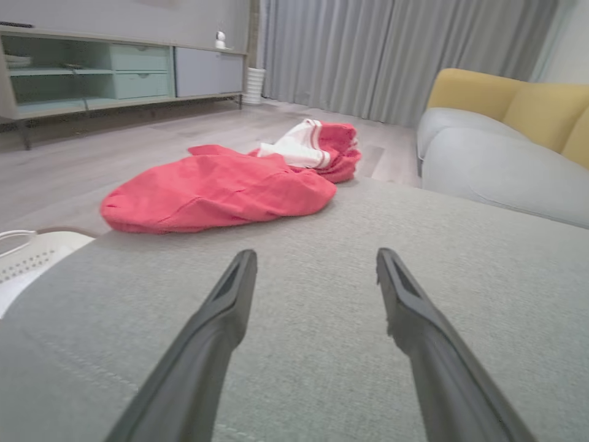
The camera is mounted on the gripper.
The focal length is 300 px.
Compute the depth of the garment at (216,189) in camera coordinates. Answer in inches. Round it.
about 13 inches
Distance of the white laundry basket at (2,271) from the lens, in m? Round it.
about 0.60 metres
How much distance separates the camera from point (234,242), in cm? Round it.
about 30 centimetres
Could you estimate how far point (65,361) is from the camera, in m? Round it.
about 0.21 metres
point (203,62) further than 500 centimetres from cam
nope
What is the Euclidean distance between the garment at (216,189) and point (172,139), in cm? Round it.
about 171 centimetres
